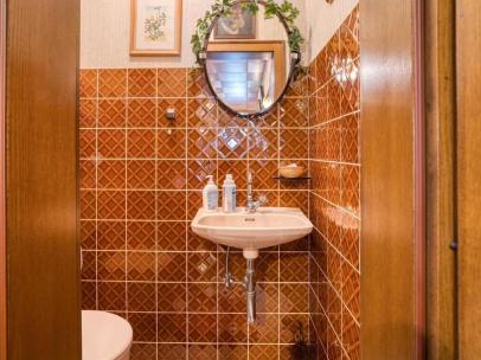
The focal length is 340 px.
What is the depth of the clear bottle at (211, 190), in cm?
181.2
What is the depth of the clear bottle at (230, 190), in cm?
179.8
